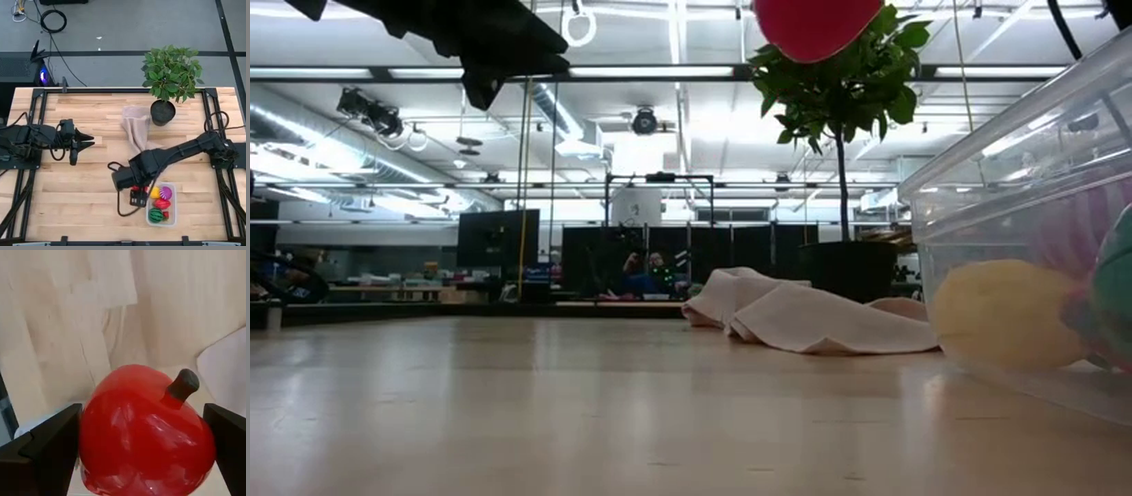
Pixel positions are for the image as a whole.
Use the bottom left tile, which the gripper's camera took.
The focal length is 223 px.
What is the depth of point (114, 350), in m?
0.27
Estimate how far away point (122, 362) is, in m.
0.27
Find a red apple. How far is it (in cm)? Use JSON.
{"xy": [145, 431], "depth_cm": 7.4}
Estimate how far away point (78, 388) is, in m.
0.29
